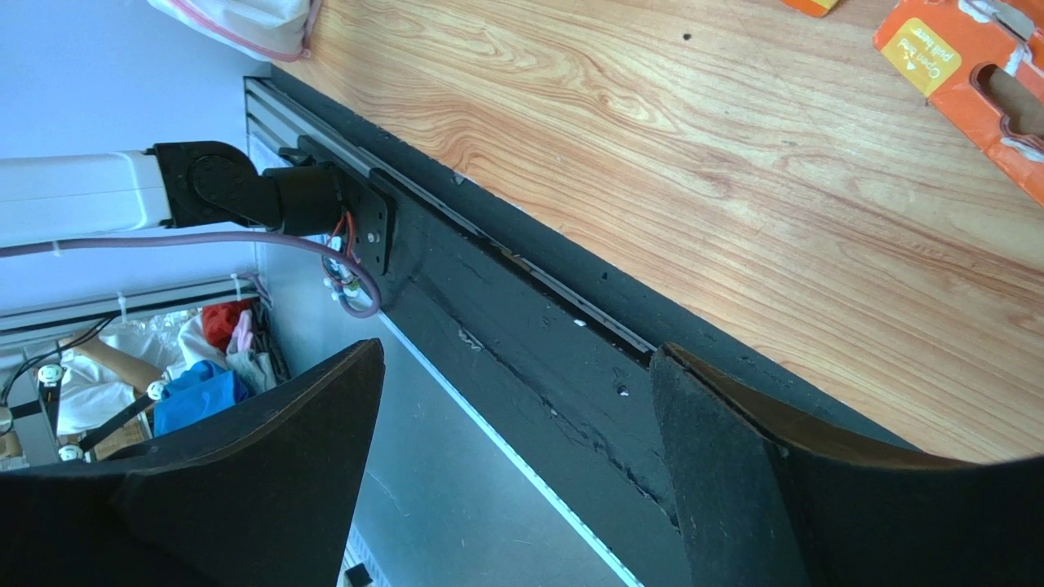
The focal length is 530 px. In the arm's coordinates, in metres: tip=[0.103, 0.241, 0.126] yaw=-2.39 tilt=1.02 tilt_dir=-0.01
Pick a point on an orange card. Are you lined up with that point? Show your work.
Orange card: pixel (967, 74)
Where the gripper would land if it went straight down: (726, 285)
Offset right in the image ≈ 0.070 m
Offset up in the image ≈ 0.075 m
Image right, in the arm's axes = (cos(yaw), sin(yaw)) = (cos(-2.39), sin(-2.39)) = (-0.731, -0.683)
Image up, in the arm's axes = (-sin(yaw), cos(yaw)) = (0.683, -0.731)
Move = offset right × image right + offset up × image up = 0.070 × (-0.731, -0.683) + 0.075 × (0.683, -0.731) = (0.000, -0.103) m
Target = tip + move = (0.103, 0.241) + (0.000, -0.103) = (0.103, 0.138) m
Length of the move = √(0.000² + (-0.103)²) = 0.103 m
Lined up (within 0.02 m)? 0.103 ≥ 0.02, so no
